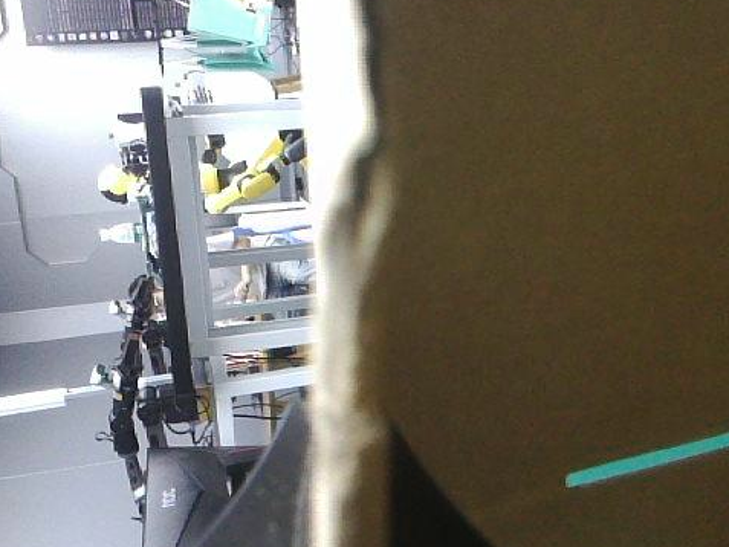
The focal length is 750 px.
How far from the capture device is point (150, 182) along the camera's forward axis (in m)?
1.67

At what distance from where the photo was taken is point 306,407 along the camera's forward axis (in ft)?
0.37

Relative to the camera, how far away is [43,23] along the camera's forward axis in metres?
4.42

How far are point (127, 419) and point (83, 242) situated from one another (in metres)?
3.16

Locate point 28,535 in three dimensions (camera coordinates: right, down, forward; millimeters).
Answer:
(-1365, 1065, 3063)

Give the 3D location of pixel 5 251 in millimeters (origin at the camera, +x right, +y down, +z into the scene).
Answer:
(-2246, -139, 4662)

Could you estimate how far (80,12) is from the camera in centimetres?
445.5

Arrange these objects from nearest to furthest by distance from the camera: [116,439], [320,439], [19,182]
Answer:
[320,439], [116,439], [19,182]

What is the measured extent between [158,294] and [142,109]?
0.64 metres

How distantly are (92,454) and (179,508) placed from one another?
234.3 centimetres

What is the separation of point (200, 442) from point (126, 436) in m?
0.19

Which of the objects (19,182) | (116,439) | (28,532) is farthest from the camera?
(19,182)

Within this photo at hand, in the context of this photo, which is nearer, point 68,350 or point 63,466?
point 63,466

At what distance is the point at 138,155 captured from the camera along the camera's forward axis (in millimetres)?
2866

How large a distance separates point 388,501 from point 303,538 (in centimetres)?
1.2

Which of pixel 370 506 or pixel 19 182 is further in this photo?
pixel 19 182

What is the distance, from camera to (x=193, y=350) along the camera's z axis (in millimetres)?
1794

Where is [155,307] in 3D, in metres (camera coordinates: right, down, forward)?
(-0.595, 0.098, 2.128)

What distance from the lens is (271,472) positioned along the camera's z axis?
93mm

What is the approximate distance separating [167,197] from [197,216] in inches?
3.37

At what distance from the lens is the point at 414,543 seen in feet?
0.26

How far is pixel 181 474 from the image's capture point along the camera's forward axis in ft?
5.00
